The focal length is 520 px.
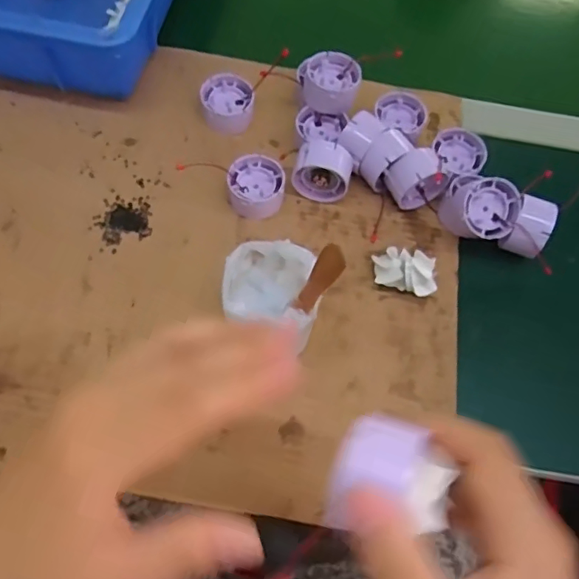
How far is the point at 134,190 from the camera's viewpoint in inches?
17.23

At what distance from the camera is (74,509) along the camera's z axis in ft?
0.608

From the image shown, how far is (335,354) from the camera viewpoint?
0.386 meters

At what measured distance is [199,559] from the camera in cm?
18.7

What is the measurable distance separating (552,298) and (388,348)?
15.4cm

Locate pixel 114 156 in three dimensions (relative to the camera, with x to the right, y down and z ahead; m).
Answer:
(-0.151, -0.114, 0.450)

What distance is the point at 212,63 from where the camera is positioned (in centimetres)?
50.5

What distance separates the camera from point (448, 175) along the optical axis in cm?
43.8

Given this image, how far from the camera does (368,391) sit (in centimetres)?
37.8

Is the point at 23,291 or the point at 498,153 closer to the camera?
the point at 23,291

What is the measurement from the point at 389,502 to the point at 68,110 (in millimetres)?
437

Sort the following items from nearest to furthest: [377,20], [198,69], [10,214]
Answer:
[10,214], [198,69], [377,20]

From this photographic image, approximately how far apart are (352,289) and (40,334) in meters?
0.235

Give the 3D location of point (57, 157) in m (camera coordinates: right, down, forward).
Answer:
(-0.197, -0.112, 0.445)

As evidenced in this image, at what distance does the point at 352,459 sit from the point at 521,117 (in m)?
0.418

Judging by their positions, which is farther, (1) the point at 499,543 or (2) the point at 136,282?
(2) the point at 136,282

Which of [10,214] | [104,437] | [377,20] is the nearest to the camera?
[104,437]

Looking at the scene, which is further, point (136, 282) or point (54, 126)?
point (54, 126)

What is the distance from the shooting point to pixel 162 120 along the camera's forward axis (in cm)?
46.7

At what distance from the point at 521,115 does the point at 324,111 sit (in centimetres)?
19.2

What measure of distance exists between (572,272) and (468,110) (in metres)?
0.184

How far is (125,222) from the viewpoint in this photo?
0.425 metres

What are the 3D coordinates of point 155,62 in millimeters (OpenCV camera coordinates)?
(-126, -214, 492)
